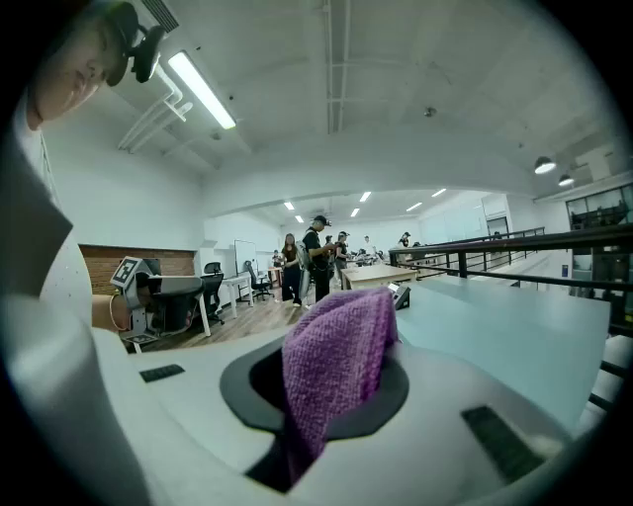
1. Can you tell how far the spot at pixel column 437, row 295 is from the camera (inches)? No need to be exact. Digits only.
29
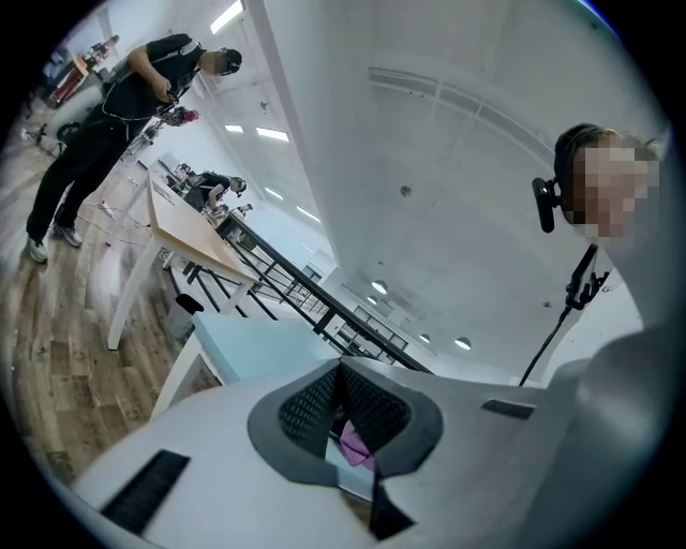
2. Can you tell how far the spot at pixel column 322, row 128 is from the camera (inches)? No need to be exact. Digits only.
65
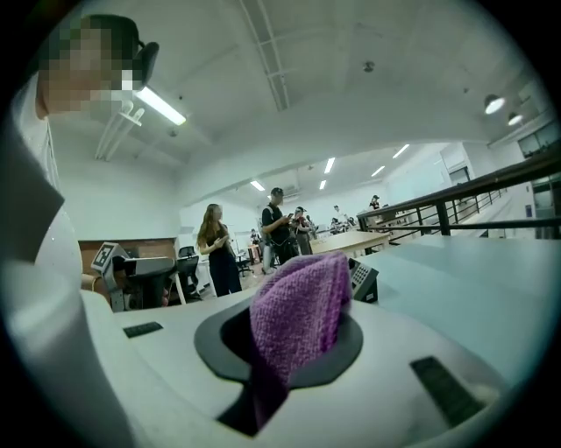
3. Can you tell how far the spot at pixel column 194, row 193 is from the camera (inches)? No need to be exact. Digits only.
104
